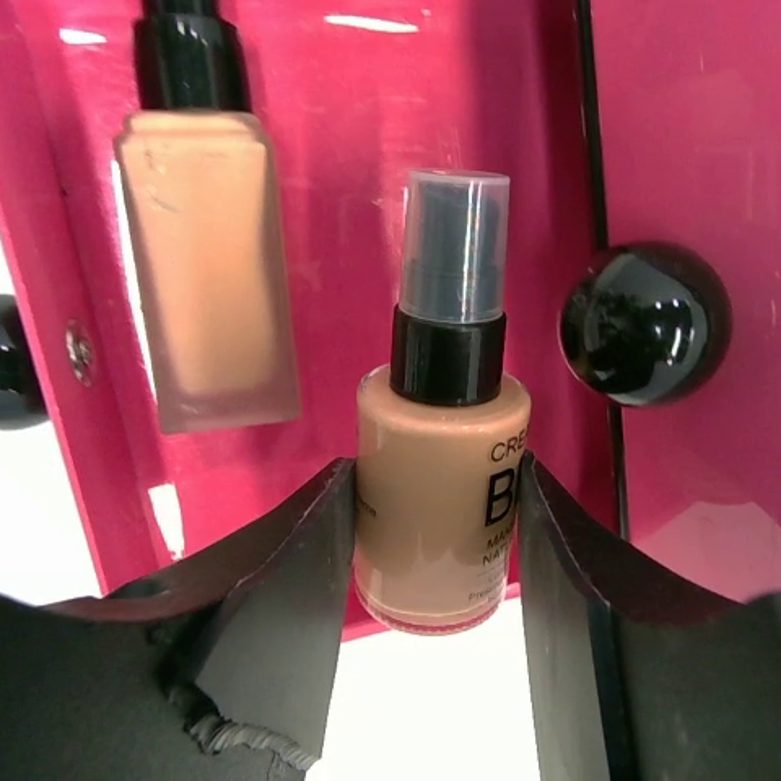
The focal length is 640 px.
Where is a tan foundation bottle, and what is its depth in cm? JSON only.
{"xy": [443, 418], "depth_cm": 12.0}
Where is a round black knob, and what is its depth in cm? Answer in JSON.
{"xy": [646, 324], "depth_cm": 10.8}
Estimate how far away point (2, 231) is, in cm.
11.4
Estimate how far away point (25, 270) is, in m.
0.12
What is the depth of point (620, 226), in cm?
13.4
